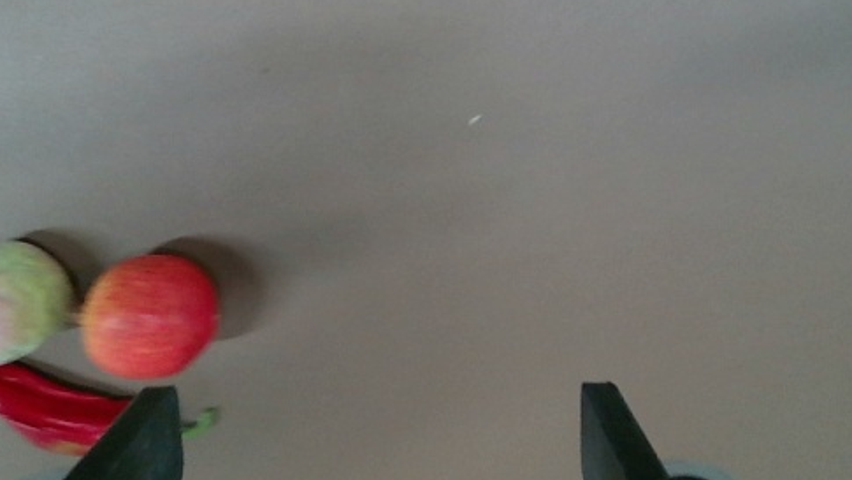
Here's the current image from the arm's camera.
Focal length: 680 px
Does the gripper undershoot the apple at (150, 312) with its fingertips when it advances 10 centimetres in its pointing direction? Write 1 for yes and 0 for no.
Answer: 1
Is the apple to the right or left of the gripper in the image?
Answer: left
